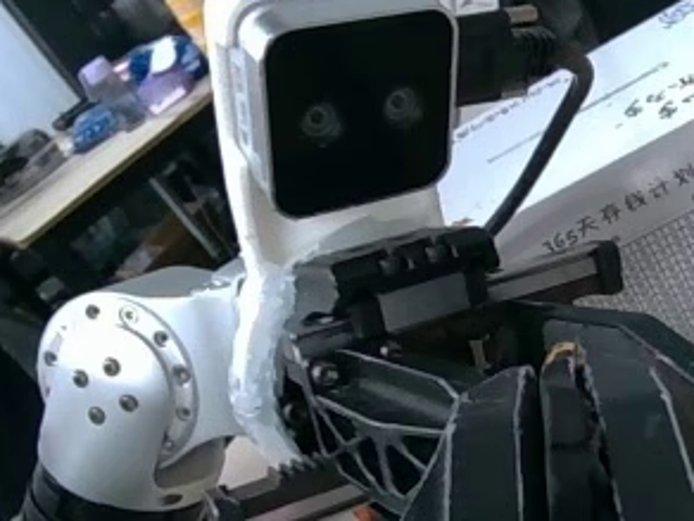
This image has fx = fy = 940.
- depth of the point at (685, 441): 7.0 cm
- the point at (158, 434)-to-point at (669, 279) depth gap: 6.2 cm
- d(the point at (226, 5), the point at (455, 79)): 4.7 cm
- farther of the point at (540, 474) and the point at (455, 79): The point at (455, 79)
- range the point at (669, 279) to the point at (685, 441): 29.3 cm
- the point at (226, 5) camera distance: 19.1 cm
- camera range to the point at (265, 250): 20.8 cm
